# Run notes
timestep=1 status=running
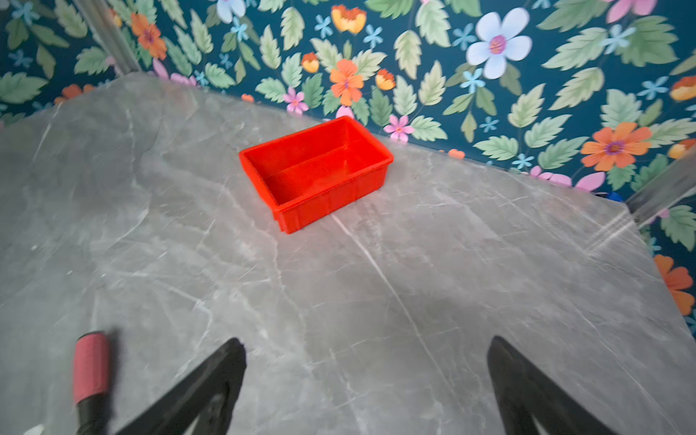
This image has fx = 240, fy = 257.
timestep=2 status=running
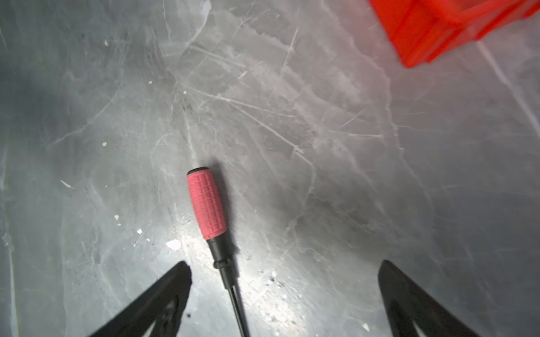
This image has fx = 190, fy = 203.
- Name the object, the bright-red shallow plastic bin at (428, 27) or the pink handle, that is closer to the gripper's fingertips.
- the pink handle
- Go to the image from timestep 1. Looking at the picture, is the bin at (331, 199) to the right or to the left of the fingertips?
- left
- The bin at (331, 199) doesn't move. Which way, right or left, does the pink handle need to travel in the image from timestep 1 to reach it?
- right
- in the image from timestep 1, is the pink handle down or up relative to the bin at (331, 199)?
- down
